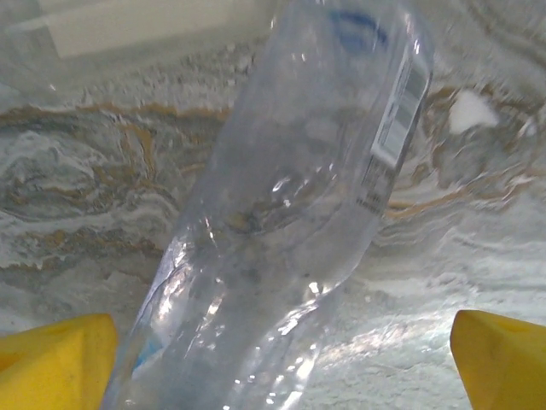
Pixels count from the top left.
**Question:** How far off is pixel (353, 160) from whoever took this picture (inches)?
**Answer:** 5.2 inches

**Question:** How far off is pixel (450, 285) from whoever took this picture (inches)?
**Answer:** 5.6 inches

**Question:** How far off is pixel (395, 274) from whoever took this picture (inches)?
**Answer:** 5.5 inches

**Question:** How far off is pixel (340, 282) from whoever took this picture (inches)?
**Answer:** 5.3 inches

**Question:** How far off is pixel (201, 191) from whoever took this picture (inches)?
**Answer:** 5.1 inches

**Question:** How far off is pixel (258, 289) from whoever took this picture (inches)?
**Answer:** 5.1 inches

